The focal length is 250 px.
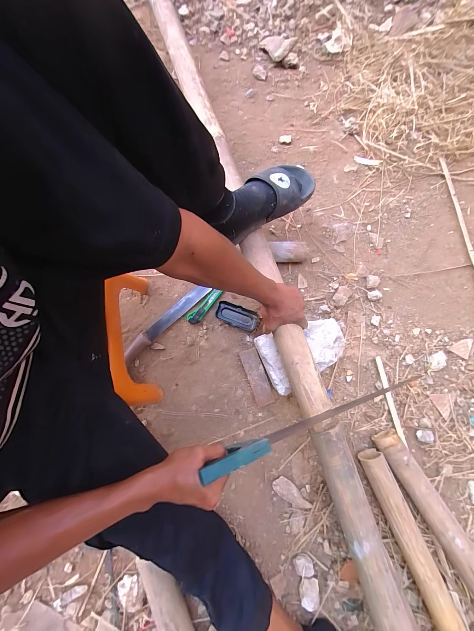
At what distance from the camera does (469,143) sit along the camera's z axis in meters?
0.74

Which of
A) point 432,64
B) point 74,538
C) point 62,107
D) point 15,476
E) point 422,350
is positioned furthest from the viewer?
point 432,64

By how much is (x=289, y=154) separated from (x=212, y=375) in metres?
0.68

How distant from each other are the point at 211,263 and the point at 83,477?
15.17 inches

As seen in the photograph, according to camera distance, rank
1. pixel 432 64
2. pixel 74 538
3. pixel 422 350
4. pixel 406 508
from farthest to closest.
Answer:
pixel 432 64
pixel 422 350
pixel 406 508
pixel 74 538

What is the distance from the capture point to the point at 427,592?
0.51 meters

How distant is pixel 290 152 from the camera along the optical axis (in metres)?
0.76

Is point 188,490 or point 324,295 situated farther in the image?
point 324,295

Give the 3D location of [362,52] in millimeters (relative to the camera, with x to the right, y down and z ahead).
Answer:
(373, -786, 759)

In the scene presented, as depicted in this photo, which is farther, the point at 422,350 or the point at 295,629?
the point at 422,350

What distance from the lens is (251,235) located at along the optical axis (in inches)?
21.88

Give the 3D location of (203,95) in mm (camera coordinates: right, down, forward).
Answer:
(-86, -564, 651)

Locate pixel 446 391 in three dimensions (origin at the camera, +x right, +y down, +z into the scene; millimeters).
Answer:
(514, 187, 625)

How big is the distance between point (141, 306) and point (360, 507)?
25.36 inches

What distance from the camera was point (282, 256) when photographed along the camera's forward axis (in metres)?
0.65

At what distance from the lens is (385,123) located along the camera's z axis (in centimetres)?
74.1

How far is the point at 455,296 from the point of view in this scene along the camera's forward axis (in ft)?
2.22

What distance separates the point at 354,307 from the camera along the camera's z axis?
2.199 ft

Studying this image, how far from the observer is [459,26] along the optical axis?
2.497ft

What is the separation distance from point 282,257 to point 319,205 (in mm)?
218

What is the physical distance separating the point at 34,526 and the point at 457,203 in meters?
1.11

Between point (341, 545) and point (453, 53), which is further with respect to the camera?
point (453, 53)

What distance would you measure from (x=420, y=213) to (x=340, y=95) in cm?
42.8
